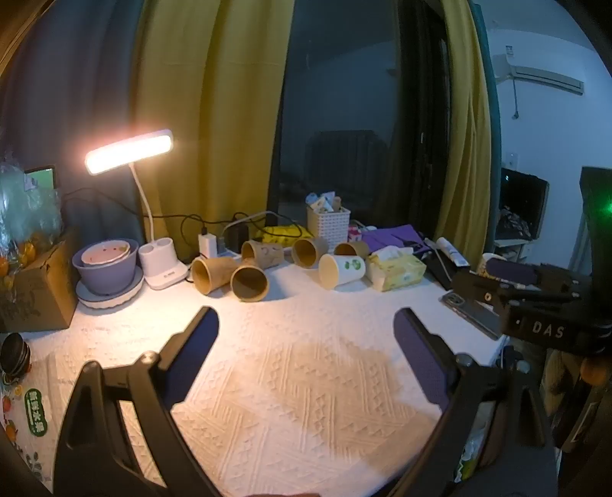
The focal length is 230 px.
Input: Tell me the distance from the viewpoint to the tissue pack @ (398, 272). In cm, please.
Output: 47.0 cm or so.
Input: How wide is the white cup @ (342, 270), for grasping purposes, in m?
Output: About 0.060 m.
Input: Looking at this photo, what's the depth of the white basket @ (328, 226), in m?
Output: About 0.628 m from the camera.
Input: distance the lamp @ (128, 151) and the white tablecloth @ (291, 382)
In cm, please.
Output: Around 41.4 cm.
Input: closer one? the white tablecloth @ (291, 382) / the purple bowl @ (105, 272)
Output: It's the white tablecloth.
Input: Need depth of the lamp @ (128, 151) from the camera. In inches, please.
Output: The depth is 10.4 in.
